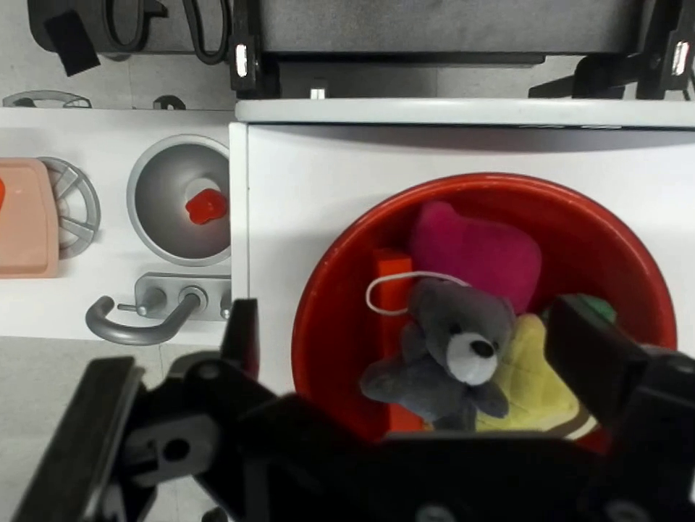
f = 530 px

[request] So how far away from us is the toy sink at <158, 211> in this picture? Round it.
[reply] 66 cm from the camera.
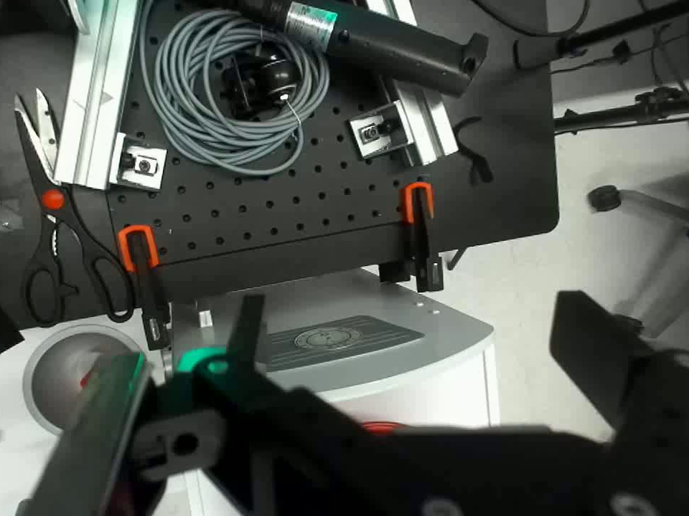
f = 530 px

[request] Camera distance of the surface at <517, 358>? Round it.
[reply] It's roughly 145 cm from the lens.
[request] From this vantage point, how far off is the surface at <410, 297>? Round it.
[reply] The depth is 55 cm.
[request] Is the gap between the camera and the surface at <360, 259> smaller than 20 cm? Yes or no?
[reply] no
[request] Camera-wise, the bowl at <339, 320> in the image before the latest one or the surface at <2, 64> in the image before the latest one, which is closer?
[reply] Going with the bowl at <339, 320> in the image before the latest one.
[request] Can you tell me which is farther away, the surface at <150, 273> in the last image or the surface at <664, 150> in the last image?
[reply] It's the surface at <664, 150> in the last image.
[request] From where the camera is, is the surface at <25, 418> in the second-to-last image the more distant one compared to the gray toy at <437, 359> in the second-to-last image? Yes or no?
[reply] yes
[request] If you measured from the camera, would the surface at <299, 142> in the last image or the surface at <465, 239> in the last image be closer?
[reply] I'd say the surface at <299, 142> in the last image.
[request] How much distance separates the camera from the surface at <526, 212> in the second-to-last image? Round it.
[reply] Somewhere near 24 cm.
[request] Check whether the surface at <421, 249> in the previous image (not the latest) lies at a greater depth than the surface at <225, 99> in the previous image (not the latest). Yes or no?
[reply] no
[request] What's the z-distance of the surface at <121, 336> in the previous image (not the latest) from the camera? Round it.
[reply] Its depth is about 52 cm.
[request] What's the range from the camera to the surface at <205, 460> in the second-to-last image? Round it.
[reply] The camera is 11 cm from the surface at <205, 460> in the second-to-last image.
